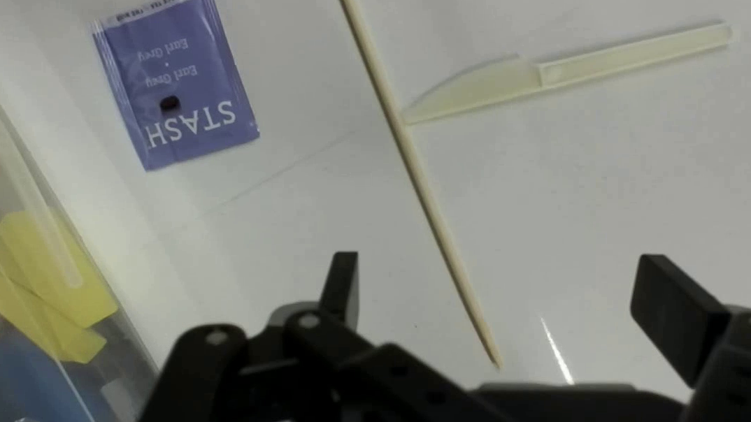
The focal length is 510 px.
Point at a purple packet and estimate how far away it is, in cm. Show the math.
Location: (175, 82)
Endpoints: (149, 3), (201, 155)
Apparent size = √((201 - 149)² + (155 - 3)²) = 161 px
Physical size ≈ 7.7 cm
Depth = focal length × physical size / apparent size = 510 × 7.7 / 161 = 24.4 cm
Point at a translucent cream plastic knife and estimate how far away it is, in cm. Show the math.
Location: (510, 78)
Endpoints: (416, 102), (727, 25)
Apparent size = √((727 - 416)² + (102 - 25)²) = 320 px
Physical size ≈ 13.7 cm
Depth = focal length × physical size / apparent size = 510 × 13.7 / 320 = 21.8 cm
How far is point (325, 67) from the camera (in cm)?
24.5
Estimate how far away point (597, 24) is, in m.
0.23
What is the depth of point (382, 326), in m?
0.26
